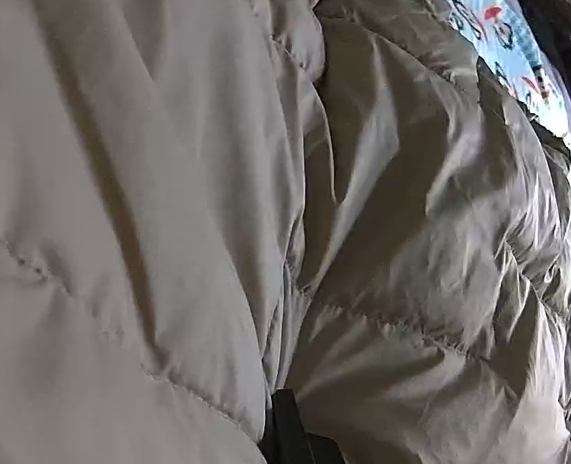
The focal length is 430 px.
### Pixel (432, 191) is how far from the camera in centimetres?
15.3

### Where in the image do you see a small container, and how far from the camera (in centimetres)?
not in view

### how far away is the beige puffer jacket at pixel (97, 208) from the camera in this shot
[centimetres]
7.0

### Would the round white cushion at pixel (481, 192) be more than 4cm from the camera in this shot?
can't see any round white cushion

